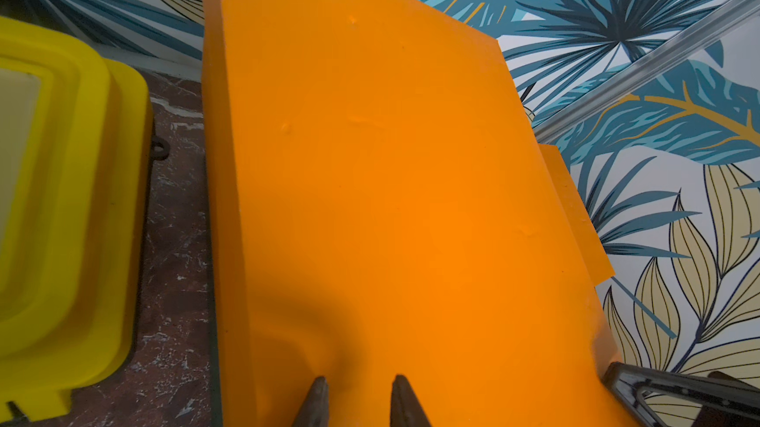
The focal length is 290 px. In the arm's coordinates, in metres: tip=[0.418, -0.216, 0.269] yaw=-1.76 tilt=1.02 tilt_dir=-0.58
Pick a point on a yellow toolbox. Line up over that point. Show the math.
Yellow toolbox: at (47, 116)
Spot straight below the gripper: (340, 385)
Offset right in the image: about -0.126 m
Offset up in the image: about 0.105 m
Image right, in the arm's axes = (cos(yaw), sin(yaw)) = (cos(-1.76), sin(-1.76)) = (-0.188, -0.982)
Image up, in the arm's axes = (-sin(yaw), cos(yaw)) = (0.982, -0.188)
Move = offset right * image right + offset up * image up = -0.126 * (-0.188, -0.982) + 0.105 * (0.982, -0.188) = (0.127, 0.104) m
New position = tip + move = (0.418, -0.216) + (0.127, 0.104) = (0.545, -0.112) m
Length of the move = sqrt(0.127^2 + 0.104^2) = 0.164 m
Lined up to begin with (within 0.02 m)? 0.164 >= 0.02, so no
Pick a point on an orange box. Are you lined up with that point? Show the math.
Orange box: at (399, 258)
Spot straight below the gripper: (340, 385)
Offset right in the image: about 0.028 m
Offset up in the image: about 0.049 m
Image right, in the arm's axes = (cos(yaw), sin(yaw)) = (cos(-1.76), sin(-1.76)) = (-0.188, -0.982)
Image up, in the arm's axes = (-sin(yaw), cos(yaw)) = (0.982, -0.188)
Move = offset right * image right + offset up * image up = 0.028 * (-0.188, -0.982) + 0.049 * (0.982, -0.188) = (0.043, -0.037) m
New position = tip + move = (0.418, -0.216) + (0.043, -0.037) = (0.461, -0.253) m
Length of the move = sqrt(0.043^2 + (-0.037)^2) = 0.057 m
Lined up (within 0.02 m)? 0.057 >= 0.02, so no
